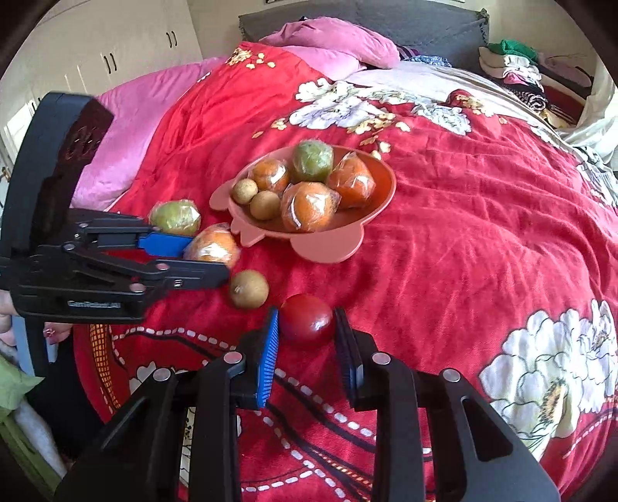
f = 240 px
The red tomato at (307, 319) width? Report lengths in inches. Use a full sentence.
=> The true width of the red tomato at (307, 319) is 1.0 in.
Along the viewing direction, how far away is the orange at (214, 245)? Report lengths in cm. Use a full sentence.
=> The distance between the lens and the orange at (214, 245) is 15.2 cm.
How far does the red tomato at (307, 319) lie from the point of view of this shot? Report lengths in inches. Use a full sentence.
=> The z-distance from the camera to the red tomato at (307, 319) is 4.2 in.
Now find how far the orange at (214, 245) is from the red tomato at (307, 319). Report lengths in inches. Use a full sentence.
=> The real-world distance between the red tomato at (307, 319) and the orange at (214, 245) is approximately 3.3 in.
